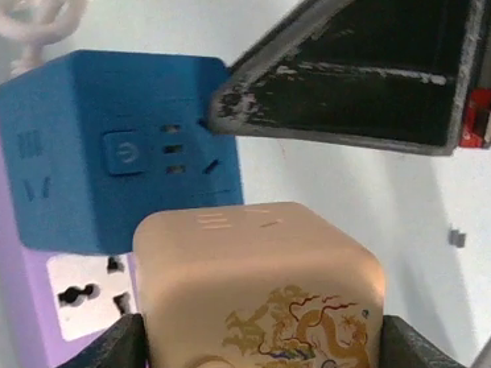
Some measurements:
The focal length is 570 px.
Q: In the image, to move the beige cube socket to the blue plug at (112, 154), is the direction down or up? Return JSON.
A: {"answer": "up"}
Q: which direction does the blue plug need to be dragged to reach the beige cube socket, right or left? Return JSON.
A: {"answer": "right"}
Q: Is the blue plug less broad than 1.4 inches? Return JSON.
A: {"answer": false}
